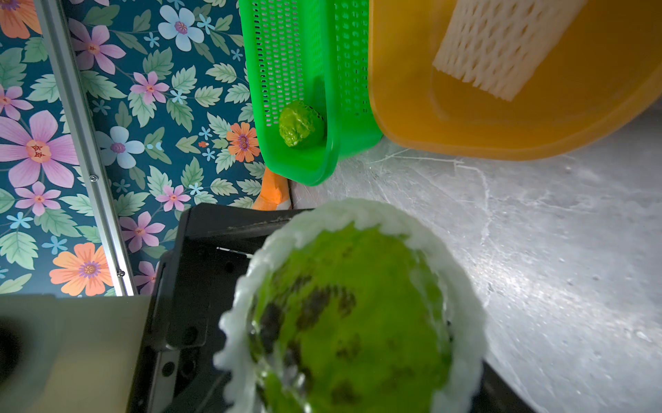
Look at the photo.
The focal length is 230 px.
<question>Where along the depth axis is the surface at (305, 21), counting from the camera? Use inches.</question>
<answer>From where the picture was taken, the surface at (305, 21) is about 15.2 inches away.</answer>
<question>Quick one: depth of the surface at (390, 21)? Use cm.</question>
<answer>The depth of the surface at (390, 21) is 18.4 centimeters.</answer>
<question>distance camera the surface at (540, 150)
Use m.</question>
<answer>Relative to the camera, the surface at (540, 150) sits at a depth of 0.109 meters.</answer>
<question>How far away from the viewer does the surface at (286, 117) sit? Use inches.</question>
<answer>The camera is separated from the surface at (286, 117) by 14.2 inches.</answer>
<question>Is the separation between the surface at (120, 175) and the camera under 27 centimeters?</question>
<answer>nope</answer>
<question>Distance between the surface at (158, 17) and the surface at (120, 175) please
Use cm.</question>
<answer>distance from the surface at (158, 17) to the surface at (120, 175) is roughly 34.9 centimeters</answer>
